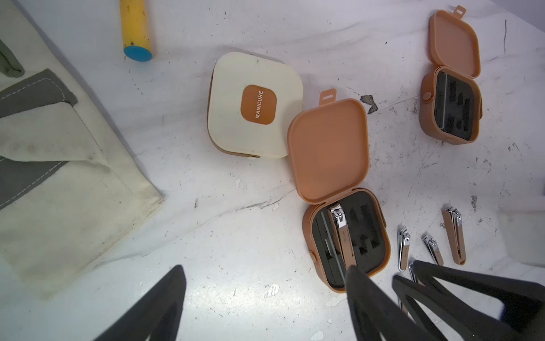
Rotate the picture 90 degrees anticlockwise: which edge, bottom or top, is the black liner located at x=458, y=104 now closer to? top
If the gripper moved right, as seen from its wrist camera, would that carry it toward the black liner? yes
